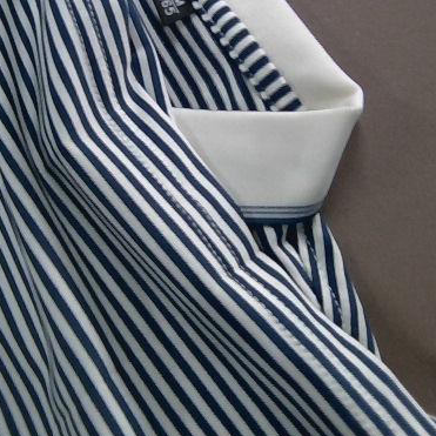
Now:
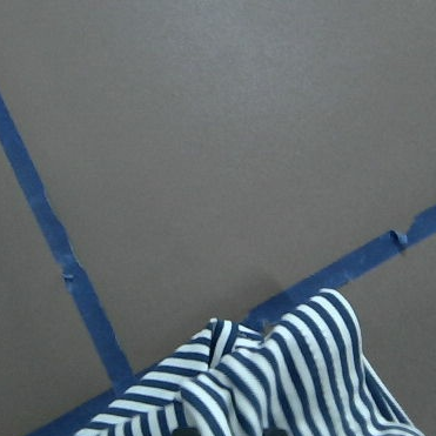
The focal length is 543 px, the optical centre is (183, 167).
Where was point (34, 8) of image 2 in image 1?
out of view
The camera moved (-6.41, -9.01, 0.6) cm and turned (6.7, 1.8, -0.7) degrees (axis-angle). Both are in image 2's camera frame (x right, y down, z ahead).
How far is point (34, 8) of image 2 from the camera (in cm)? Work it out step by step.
Same point in image 1: out of view, so can't triangulate
Estimated depth ≈ 28.7 cm
